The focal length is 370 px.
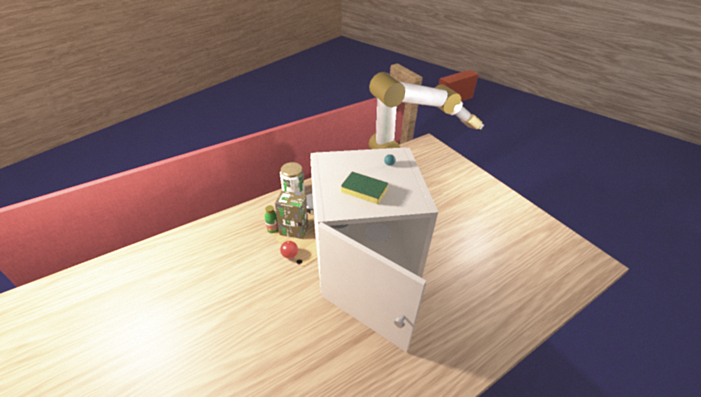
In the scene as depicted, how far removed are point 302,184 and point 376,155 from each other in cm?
38.6

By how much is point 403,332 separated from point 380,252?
33.8 centimetres

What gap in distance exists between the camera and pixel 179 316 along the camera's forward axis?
1.098 meters

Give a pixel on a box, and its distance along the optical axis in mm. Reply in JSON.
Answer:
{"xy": [292, 214], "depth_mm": 1256}

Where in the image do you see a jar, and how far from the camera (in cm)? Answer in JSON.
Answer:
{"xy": [293, 178], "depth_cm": 139.3}

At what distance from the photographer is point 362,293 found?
0.997 m

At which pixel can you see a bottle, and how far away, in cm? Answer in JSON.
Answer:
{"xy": [270, 219], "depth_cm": 129.9}

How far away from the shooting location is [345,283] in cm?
102.1

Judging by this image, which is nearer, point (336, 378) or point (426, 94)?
point (336, 378)

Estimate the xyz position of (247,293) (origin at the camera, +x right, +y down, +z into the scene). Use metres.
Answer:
(-0.320, 0.294, 1.162)

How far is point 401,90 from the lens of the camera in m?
1.295

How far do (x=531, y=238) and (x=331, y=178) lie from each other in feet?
2.606

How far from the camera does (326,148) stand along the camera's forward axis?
72.48 inches

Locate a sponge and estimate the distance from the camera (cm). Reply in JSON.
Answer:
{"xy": [364, 187], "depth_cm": 102.2}

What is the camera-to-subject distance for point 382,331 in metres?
1.044

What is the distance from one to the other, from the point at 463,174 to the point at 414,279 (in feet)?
3.047

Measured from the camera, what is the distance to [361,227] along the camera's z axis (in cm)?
135.4

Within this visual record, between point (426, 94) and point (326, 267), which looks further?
point (426, 94)

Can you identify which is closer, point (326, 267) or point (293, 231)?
point (326, 267)

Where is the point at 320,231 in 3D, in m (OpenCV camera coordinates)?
(-0.077, 0.086, 0.957)

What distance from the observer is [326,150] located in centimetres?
184.7
